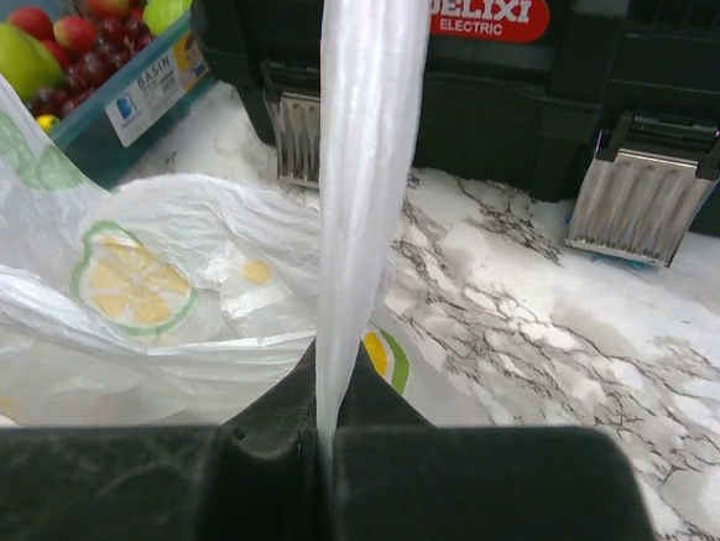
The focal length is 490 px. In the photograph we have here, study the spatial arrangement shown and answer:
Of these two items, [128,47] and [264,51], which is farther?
[128,47]

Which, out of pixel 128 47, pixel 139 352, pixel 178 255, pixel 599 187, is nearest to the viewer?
pixel 139 352

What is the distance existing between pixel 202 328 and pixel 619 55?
23.3cm

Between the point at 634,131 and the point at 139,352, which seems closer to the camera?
the point at 139,352

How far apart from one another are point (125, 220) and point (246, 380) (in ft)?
0.282

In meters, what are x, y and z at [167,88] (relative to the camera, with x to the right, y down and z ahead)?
(-0.169, -0.160, 0.427)

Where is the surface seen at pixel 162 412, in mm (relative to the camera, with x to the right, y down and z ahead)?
(-65, 47, 158)

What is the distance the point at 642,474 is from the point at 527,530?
10.94 inches

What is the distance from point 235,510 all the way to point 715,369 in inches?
12.73

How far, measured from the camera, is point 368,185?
83 millimetres

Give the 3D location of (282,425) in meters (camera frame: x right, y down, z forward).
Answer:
(-0.013, 0.026, 0.080)

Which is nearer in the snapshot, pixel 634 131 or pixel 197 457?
pixel 197 457

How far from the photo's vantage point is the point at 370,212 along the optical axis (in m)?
0.083

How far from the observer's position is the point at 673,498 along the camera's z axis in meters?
0.244

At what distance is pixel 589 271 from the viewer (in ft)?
1.061

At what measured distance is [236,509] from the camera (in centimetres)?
4.2

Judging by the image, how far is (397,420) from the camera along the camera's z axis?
8.1 cm

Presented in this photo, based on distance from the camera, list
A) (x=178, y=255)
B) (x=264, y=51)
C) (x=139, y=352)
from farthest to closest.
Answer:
(x=264, y=51) → (x=178, y=255) → (x=139, y=352)

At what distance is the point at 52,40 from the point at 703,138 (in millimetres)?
541

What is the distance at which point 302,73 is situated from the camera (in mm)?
315

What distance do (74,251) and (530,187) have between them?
0.973 ft

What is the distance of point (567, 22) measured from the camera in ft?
0.773

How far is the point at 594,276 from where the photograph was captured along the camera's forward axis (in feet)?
1.054
